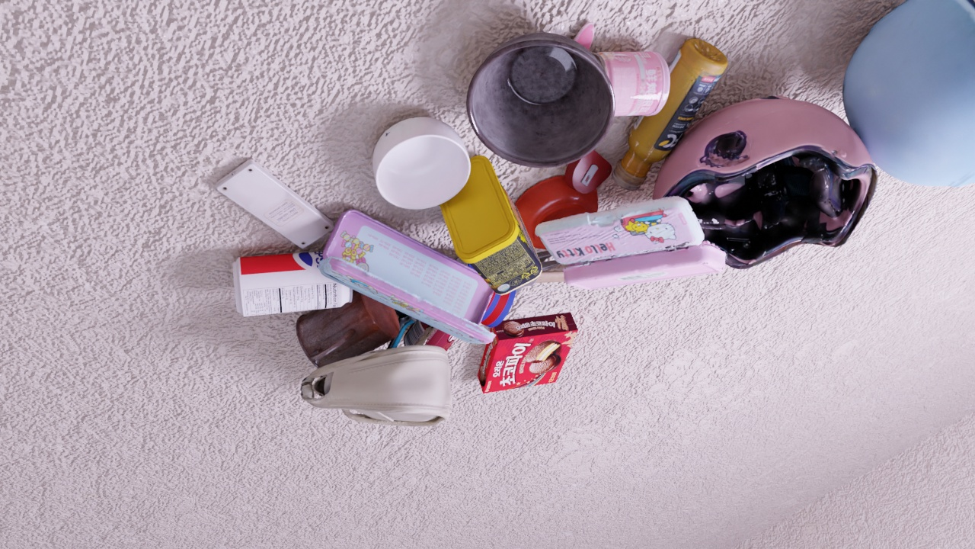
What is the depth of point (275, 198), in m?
0.775
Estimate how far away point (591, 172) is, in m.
0.845
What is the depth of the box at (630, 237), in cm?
86.1
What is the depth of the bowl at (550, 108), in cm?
70.5
